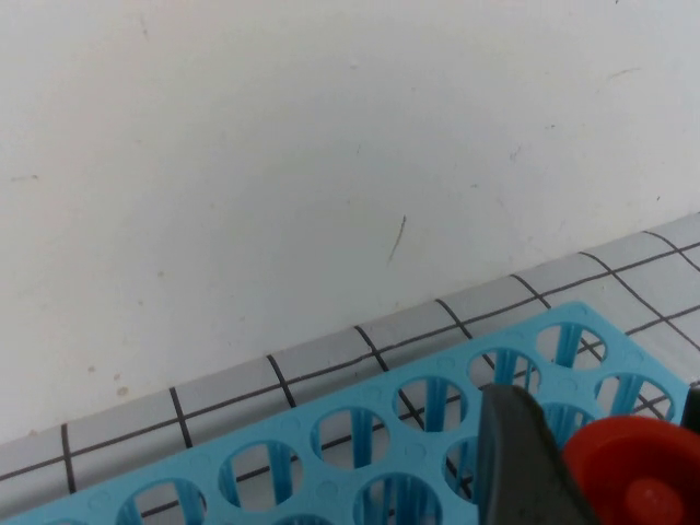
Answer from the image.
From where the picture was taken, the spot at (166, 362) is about 363 millimeters away.
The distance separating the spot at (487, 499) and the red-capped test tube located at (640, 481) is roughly 60 millimeters.
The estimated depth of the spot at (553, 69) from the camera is 365 millimeters.
